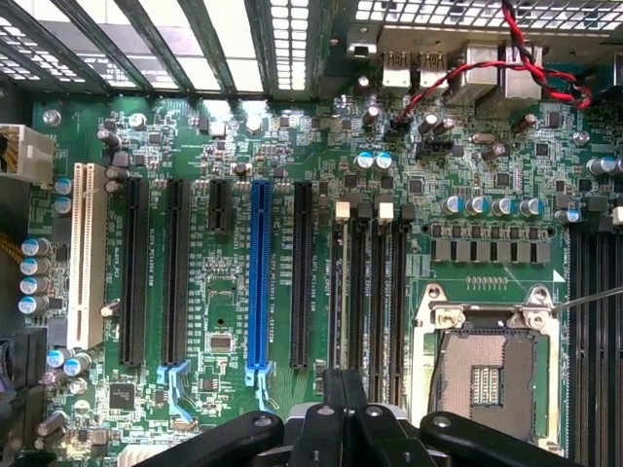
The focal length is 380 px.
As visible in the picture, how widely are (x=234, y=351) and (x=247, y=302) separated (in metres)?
0.026

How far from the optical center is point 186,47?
5.82 inches

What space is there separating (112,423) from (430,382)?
6.27 inches

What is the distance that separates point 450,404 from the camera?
0.192 m

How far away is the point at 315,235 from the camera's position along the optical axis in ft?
0.634

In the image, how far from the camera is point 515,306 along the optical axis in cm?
19.3

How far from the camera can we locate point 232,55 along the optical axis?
155mm

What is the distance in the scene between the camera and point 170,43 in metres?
0.144

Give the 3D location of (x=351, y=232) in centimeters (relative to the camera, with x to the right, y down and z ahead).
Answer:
(2.1, -0.3, 19.2)

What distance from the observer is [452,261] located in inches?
7.63

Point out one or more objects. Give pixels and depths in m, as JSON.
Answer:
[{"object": "motherboard", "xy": [321, 175], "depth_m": 0.195}, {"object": "CPU socket", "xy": [484, 375], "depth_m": 0.194}]

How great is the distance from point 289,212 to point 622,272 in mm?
174

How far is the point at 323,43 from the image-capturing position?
5.66 inches

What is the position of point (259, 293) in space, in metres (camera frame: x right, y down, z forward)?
(-0.025, 0.026, 0.183)

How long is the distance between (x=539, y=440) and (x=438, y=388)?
0.194 feet
